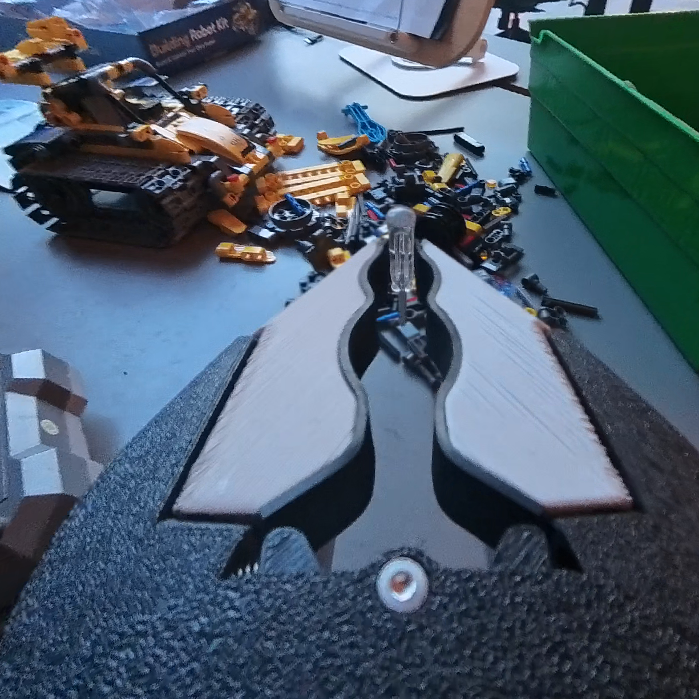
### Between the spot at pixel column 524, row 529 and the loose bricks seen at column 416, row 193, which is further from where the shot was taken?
The loose bricks seen at column 416, row 193, I'd say.

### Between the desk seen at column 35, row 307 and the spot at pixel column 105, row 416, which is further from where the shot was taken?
The desk seen at column 35, row 307, I'd say.

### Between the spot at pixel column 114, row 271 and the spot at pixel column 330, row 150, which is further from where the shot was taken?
The spot at pixel column 330, row 150, I'd say.

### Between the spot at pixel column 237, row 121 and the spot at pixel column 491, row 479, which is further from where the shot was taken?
The spot at pixel column 237, row 121, I'd say.

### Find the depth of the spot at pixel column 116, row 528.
I'd say 2.7 inches.

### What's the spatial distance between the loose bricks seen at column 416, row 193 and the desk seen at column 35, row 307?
It comes to 10.1 inches.

